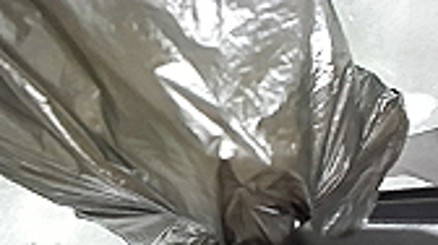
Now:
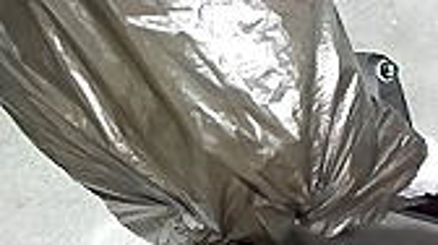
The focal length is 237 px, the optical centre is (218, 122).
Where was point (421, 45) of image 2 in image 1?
[366, 42]
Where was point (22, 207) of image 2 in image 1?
out of view
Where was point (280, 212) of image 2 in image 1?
out of view
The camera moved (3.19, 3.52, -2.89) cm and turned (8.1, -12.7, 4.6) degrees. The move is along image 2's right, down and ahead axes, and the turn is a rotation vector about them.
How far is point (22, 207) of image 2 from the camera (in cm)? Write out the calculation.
Same point in image 1: out of view, so can't triangulate
Depth ~ 59.5 cm
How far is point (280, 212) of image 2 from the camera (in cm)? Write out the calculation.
Same point in image 1: out of view, so can't triangulate
Depth ~ 13.1 cm
